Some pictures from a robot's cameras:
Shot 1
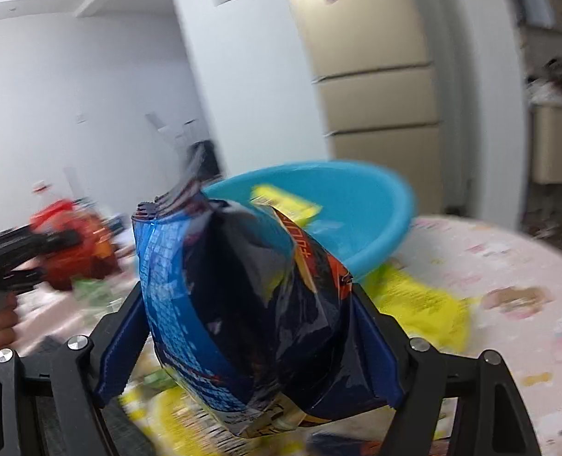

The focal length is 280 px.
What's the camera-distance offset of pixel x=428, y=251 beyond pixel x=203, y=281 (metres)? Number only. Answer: 0.29
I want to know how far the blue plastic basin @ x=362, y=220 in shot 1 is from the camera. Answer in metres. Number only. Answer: 0.40
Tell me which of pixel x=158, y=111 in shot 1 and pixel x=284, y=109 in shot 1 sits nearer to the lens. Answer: pixel x=284, y=109 in shot 1
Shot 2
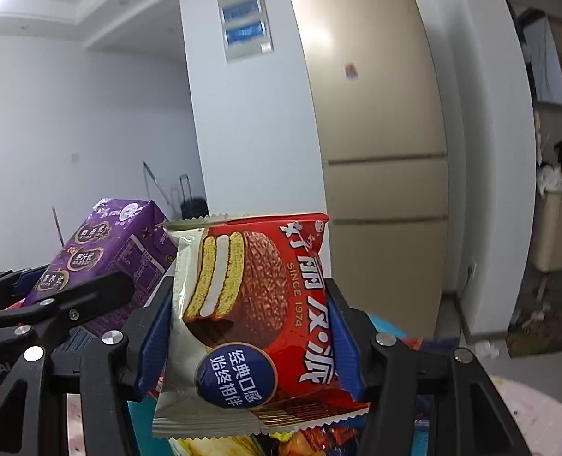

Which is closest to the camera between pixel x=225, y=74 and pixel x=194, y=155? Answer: pixel x=225, y=74
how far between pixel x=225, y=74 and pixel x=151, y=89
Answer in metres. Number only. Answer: 1.80
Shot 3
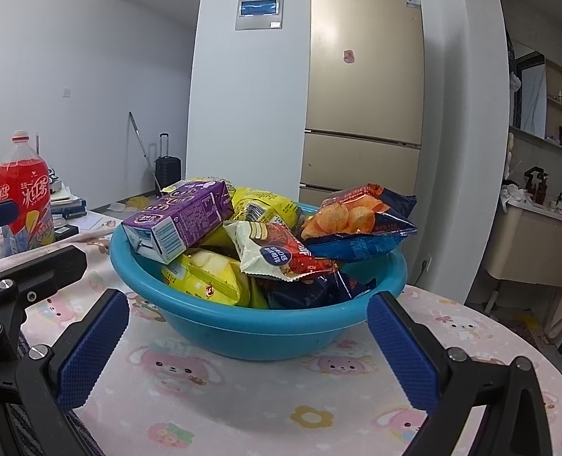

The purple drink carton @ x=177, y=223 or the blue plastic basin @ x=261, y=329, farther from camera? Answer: purple drink carton
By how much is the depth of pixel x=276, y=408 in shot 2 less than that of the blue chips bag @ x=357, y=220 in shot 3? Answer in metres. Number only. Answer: 0.19
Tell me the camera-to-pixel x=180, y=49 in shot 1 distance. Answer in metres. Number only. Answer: 3.12
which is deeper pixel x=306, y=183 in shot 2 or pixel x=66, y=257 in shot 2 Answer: pixel x=306, y=183 in shot 2
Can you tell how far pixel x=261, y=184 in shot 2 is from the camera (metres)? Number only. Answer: 1.83
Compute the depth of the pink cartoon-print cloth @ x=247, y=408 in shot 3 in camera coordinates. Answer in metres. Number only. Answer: 0.21
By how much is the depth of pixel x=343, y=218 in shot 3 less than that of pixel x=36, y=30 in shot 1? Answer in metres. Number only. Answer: 1.07
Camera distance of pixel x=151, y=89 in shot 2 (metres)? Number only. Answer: 2.85
